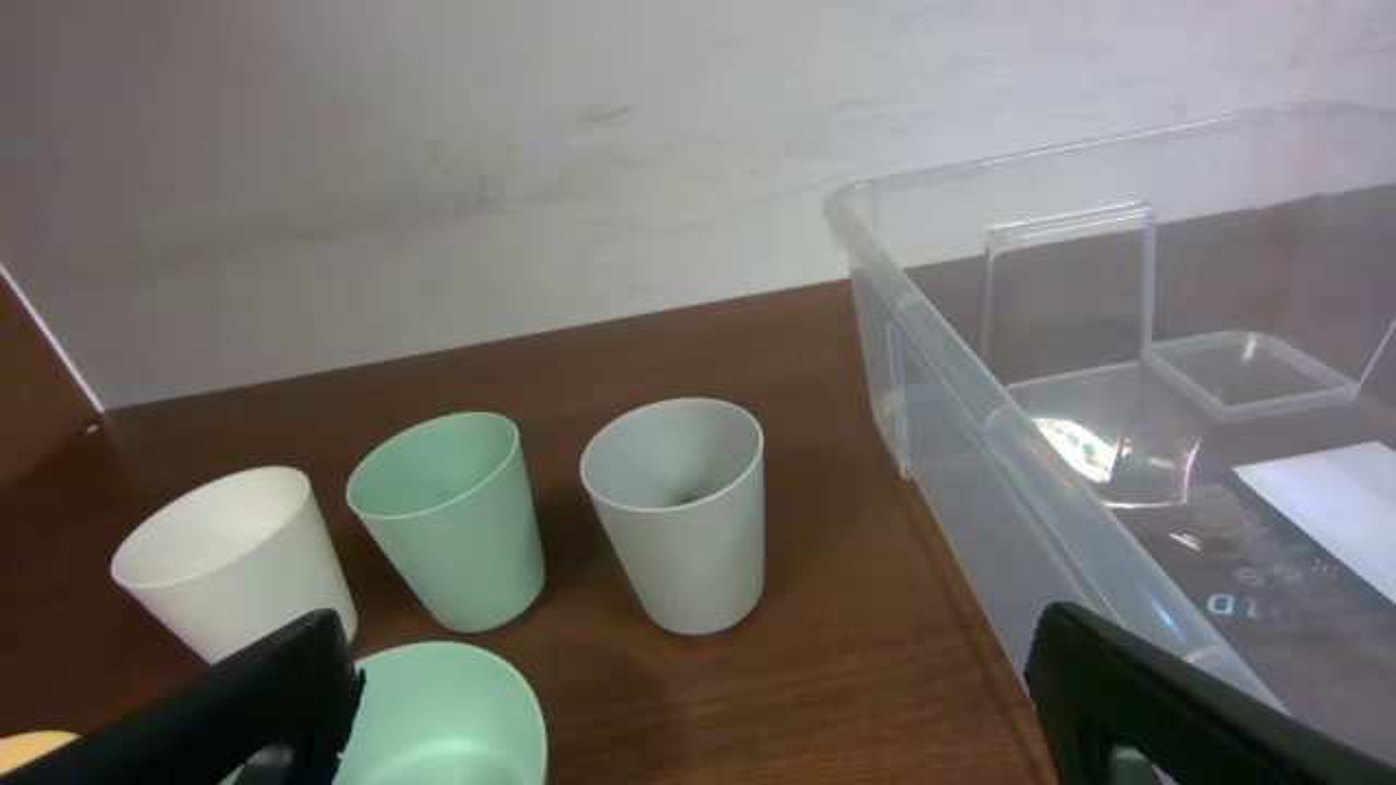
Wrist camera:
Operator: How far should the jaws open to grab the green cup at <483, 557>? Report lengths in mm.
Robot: ~66 millimetres
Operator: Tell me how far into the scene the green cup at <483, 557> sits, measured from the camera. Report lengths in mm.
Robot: ~308 millimetres
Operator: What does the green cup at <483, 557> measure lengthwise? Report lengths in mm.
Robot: ~100 millimetres
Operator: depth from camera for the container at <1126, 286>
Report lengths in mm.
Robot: ~407 millimetres
